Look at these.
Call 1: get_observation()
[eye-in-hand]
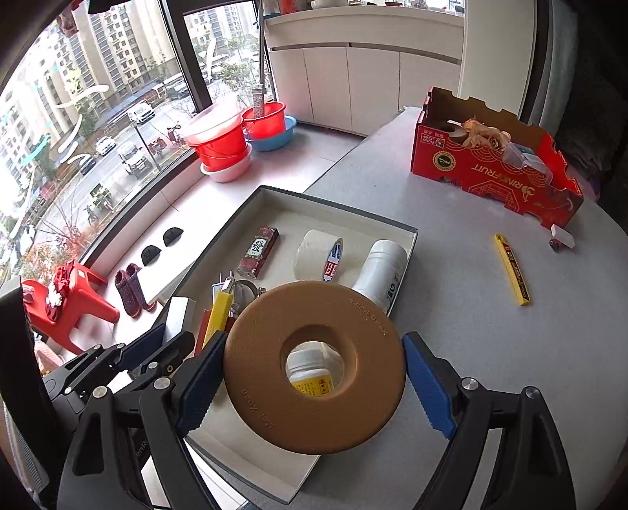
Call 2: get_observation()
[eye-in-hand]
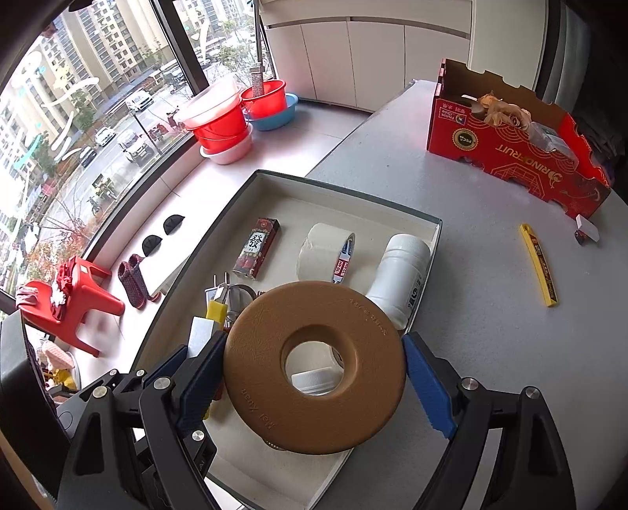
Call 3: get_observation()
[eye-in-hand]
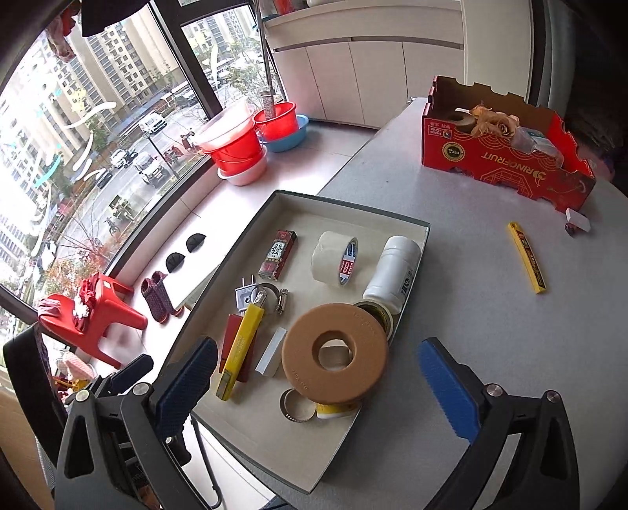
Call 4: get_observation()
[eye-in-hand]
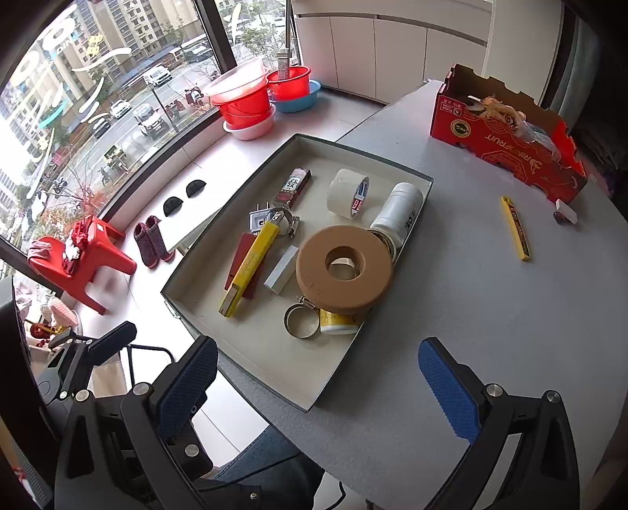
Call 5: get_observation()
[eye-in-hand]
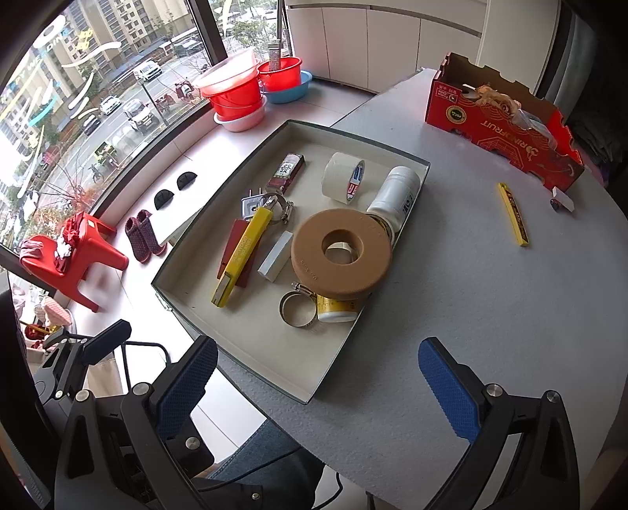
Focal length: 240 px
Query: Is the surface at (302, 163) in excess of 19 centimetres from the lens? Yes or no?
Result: Yes
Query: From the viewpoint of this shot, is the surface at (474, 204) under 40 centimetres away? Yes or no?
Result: Yes
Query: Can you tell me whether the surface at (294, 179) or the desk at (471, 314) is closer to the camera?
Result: The desk at (471, 314)
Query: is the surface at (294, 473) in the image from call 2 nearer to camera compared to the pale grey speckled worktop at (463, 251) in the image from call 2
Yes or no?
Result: Yes
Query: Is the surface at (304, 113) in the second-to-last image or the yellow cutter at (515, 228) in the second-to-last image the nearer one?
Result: The yellow cutter at (515, 228) in the second-to-last image
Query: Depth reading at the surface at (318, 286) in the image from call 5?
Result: 18.2 centimetres
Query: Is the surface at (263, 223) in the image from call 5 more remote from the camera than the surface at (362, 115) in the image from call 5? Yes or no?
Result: No
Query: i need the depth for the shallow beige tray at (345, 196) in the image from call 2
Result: 22.7 centimetres
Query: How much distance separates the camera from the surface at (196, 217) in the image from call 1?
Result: 115.7 centimetres
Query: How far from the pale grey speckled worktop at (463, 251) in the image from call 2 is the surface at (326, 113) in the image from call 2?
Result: 141.5 centimetres
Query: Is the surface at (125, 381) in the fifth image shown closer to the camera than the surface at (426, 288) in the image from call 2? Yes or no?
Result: No
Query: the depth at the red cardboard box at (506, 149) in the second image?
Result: 20.3 centimetres
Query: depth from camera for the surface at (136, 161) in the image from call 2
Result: 101.5 centimetres
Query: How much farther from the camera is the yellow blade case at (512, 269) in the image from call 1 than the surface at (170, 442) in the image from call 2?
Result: 18.0 centimetres
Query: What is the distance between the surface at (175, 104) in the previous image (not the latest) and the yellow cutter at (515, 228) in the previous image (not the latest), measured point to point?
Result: 166.3 centimetres
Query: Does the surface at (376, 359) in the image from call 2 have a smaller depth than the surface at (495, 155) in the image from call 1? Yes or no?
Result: Yes
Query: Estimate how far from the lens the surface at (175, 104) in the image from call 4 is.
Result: 103.0 centimetres
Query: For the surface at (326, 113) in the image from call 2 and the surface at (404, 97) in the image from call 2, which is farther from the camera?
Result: The surface at (326, 113) in the image from call 2
